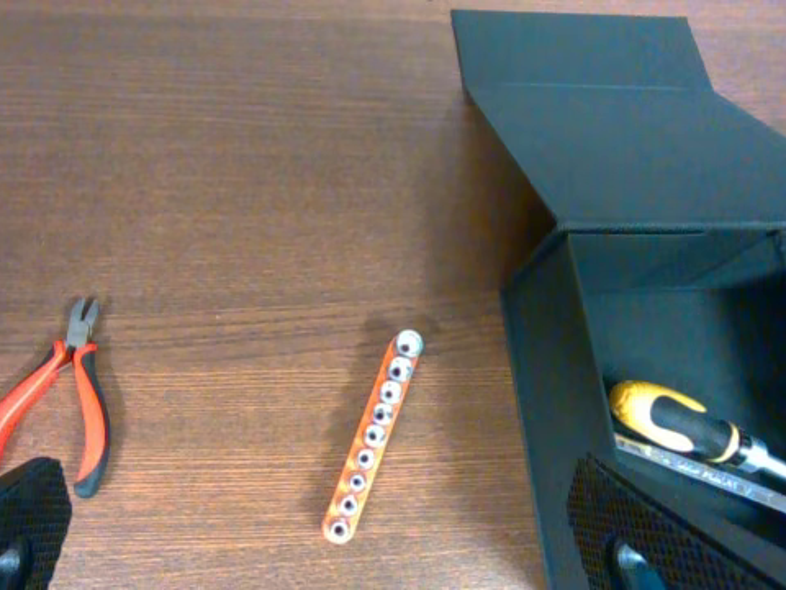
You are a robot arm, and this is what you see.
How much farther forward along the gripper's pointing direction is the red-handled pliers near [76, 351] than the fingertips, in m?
0.180 metres or so.
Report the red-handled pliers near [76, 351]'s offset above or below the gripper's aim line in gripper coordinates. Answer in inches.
Shift 3.4 inches down.
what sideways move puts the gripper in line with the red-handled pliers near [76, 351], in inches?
That's 5.4 inches left.
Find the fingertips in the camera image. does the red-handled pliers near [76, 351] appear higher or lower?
The red-handled pliers near [76, 351] is higher in the camera image.
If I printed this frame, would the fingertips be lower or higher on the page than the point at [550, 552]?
In the frame, the fingertips appear higher than the point at [550, 552].
